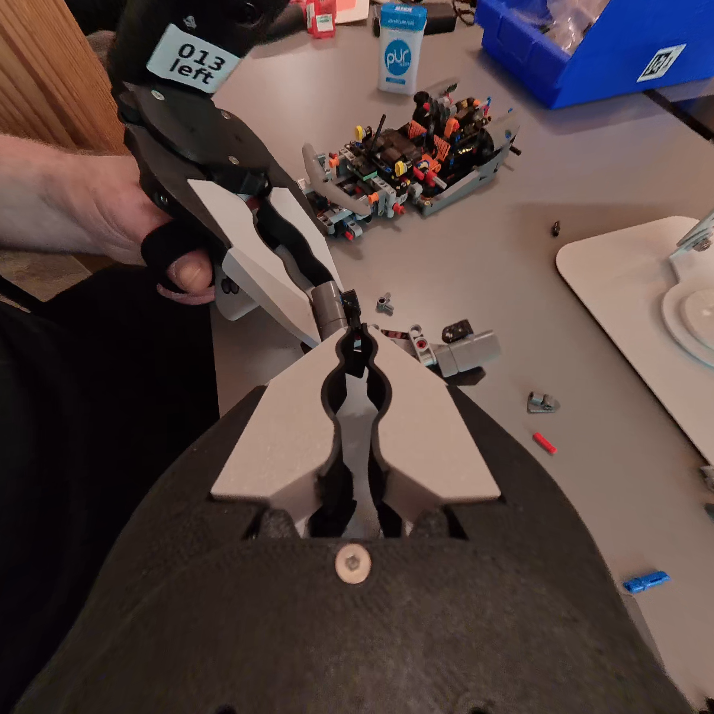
Prompt: dist the surface at (404,74) to the surface at (134,307)? Give it in centimetres. Just the number.
Response: 42.8

Prompt: Which one's nearer, the surface at (577,338) or the surface at (134,307)?
Response: surface at (577,338)

Prompt: Depth ordering question: the surface at (404,74) in front of the surface at (671,515) relative to the camera?
Response: no

Prompt: What's the camera depth reading for the surface at (59,337)? Give it in centimetres. Just the number.
Response: 20.5

Prompt: Let me check the distance from the surface at (577,338) to the surface at (671,515). Give it in centimetres. Just the number.
Response: 12.6

Prompt: Find the distance between the surface at (263,513) and the camera. Give it in centimetres. Just the number.
Response: 6.1

